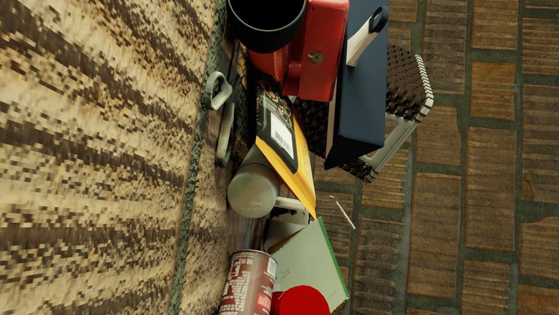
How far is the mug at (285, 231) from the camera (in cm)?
93.0
